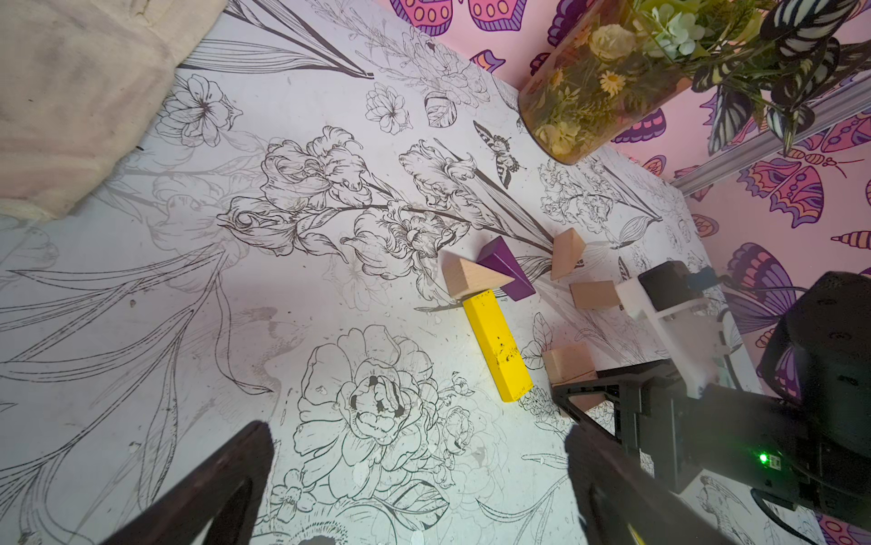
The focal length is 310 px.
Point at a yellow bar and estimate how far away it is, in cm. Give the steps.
Location: (488, 322)
Edge pixels: (483, 353), (514, 340)
Apparent span = √((514 - 483)² + (353 - 340)²) = 34 px
Actual span ≈ 3.2 cm
Depth = focal length · actual span / apparent span = 310 · 3.2 / 34 = 29.2 cm
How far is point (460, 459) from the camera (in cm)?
23.4
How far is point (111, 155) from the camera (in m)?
0.182
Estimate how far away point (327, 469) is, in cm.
19.0
